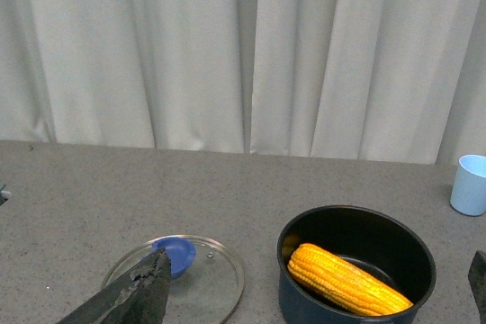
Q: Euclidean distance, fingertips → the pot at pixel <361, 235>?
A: 37 cm in a straight line.
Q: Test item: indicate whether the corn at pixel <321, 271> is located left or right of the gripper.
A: For the corn at pixel <321, 271>, it's right.
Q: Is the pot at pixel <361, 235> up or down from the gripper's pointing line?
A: Move the gripper down.
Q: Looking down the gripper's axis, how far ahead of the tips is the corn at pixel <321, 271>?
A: Still 22 cm.
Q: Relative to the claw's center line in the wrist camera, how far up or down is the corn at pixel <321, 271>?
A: Go 20 cm down.
